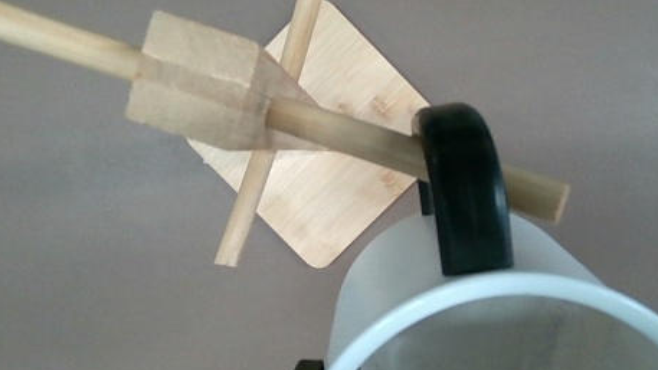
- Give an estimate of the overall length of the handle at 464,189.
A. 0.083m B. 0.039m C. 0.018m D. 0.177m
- B
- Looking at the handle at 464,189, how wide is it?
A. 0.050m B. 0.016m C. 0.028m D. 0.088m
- B
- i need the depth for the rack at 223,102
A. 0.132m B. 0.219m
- A
